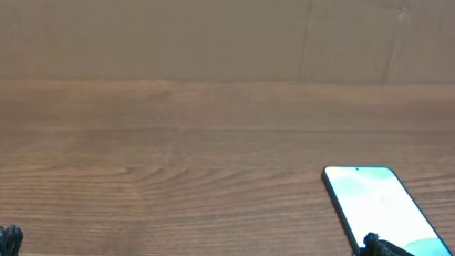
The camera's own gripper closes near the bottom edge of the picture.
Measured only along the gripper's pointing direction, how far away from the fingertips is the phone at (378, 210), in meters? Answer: Approximately 0.197 m.
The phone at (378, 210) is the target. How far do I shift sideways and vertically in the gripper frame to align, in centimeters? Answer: Go 17.4 cm right and 14.6 cm down.
